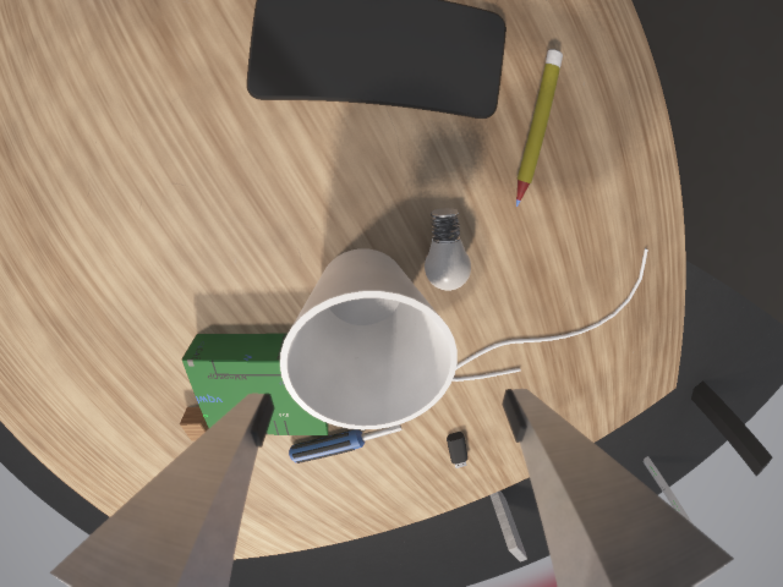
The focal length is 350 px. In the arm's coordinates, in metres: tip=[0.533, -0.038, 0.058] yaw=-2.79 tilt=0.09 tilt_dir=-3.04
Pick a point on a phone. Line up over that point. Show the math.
Phone: pixel (378, 54)
Spot straight below the gripper: (370, 276)
Gap right in the picture ≈ 0.008 m
Gap up in the picture ≈ 0.113 m
Picture right, in the arm's axes = (cos(yaw), sin(yaw)) = (cos(-2.79), sin(-2.79)) = (-0.939, -0.344)
Picture up, in the arm's axes = (-sin(yaw), cos(yaw)) = (0.344, -0.939)
Move = gap right × picture right + gap up × picture up = 0.008 × (-0.939, -0.344) + 0.113 × (0.344, -0.939) = (0.031, -0.109) m
Goal = tip + move = (0.533, -0.038) + (0.031, -0.109) = (0.564, -0.147) m
Length of the move = √(0.031² + (-0.109)²) = 0.113 m
Lined up already (within 0.02 m)? 0.113 ≥ 0.02, so no
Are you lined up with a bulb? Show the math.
Bulb: pixel (447, 252)
Spot straight below the gripper: (370, 276)
Gap right in the picture ≈ 0.046 m
Gap up in the picture ≈ -0.001 m
Picture right, in the arm's axes = (cos(yaw), sin(yaw)) = (cos(-2.79), sin(-2.79)) = (-0.939, -0.344)
Picture up, in the arm's axes = (-sin(yaw), cos(yaw)) = (0.344, -0.939)
Move = gap right × picture right + gap up × picture up = 0.046 × (-0.939, -0.344) + (-0.001) × (0.344, -0.939) = (-0.044, -0.015) m
Goal = tip + move = (0.533, -0.038) + (-0.044, -0.015) = (0.489, -0.053) m
Length of the move = √((-0.044)² + (-0.015)²) = 0.046 m
Lined up (within 0.02 m)? 0.046 ≥ 0.02, so no
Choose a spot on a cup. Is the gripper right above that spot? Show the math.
Cup: pixel (367, 346)
Spot straight below the gripper: (370, 276)
Gap right in the picture ≈ -0.002 m
Gap up in the picture ≈ -0.062 m
Picture right, in the arm's axes = (cos(yaw), sin(yaw)) = (cos(-2.79), sin(-2.79)) = (-0.939, -0.344)
Picture up, in the arm's axes = (-sin(yaw), cos(yaw)) = (0.344, -0.939)
Move = gap right × picture right + gap up × picture up = -0.002 × (-0.939, -0.344) + (-0.062) × (0.344, -0.939) = (-0.019, 0.059) m
Goal = tip + move = (0.533, -0.038) + (-0.019, 0.059) = (0.514, 0.021) m
Length of the move = √((-0.019)² + 0.059²) = 0.062 m
Lined up (within 0.02 m)? 0.062 ≥ 0.02, so no
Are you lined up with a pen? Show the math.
Pen: pixel (538, 122)
Spot straight below the gripper: (370, 276)
Gap right in the picture ≈ 0.105 m
Gap up in the picture ≈ 0.078 m
Picture right, in the arm's axes = (cos(yaw), sin(yaw)) = (cos(-2.79), sin(-2.79)) = (-0.939, -0.344)
Picture up, in the arm's axes = (-sin(yaw), cos(yaw)) = (0.344, -0.939)
Move = gap right × picture right + gap up × picture up = 0.105 × (-0.939, -0.344) + 0.078 × (0.344, -0.939) = (-0.072, -0.109) m
Goal = tip + move = (0.533, -0.038) + (-0.072, -0.109) = (0.461, -0.147) m
Length of the move = √((-0.072)² + (-0.109)²) = 0.131 m
Lined up (within 0.02 m)? 0.131 ≥ 0.02, so no
